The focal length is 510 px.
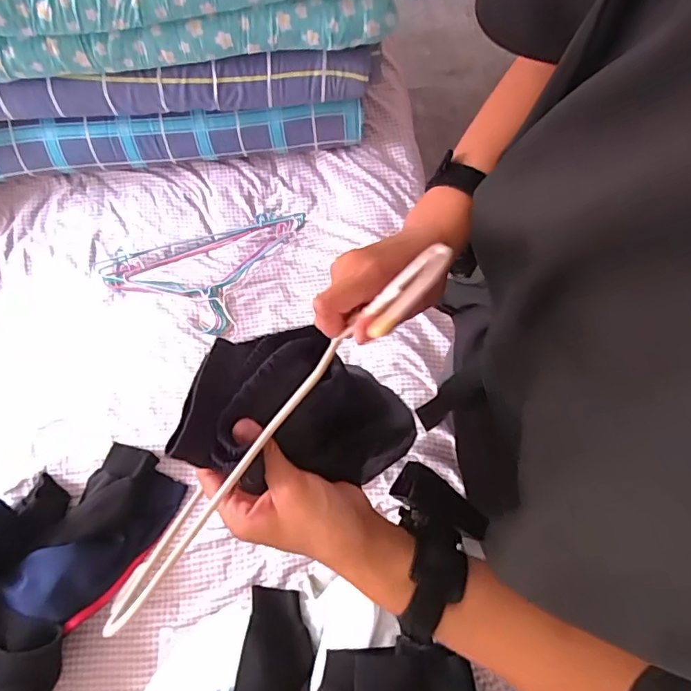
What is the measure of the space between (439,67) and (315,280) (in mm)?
1117

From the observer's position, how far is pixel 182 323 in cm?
101.0

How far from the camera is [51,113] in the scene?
3.022 feet

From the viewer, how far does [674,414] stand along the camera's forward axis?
20.2 centimetres

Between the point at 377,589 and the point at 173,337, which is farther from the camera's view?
the point at 173,337

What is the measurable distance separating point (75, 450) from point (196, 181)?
2.014 feet

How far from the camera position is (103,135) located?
3.231 ft

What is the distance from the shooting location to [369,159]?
3.607ft

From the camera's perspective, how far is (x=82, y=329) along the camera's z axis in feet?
3.293

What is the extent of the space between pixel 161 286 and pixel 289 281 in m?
0.268

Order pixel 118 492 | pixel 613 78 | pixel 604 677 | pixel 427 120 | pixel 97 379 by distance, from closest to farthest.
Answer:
pixel 613 78, pixel 604 677, pixel 118 492, pixel 97 379, pixel 427 120

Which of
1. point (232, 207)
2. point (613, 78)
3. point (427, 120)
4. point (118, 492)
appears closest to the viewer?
point (613, 78)

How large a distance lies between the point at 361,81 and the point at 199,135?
35.9 cm

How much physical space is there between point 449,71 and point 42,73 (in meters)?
1.344

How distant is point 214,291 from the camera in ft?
3.363

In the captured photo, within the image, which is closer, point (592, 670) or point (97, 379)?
point (592, 670)

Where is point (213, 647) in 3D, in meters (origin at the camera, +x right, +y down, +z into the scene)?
(-0.208, 0.459, 0.820)

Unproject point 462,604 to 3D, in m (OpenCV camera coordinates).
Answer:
(0.071, 0.157, 0.336)

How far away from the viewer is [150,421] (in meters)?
0.959

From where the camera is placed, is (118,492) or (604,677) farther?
(118,492)

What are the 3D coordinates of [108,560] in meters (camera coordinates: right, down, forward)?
(-0.392, 0.348, 0.851)

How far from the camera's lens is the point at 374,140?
1111 millimetres

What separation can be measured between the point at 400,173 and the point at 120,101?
0.585 metres
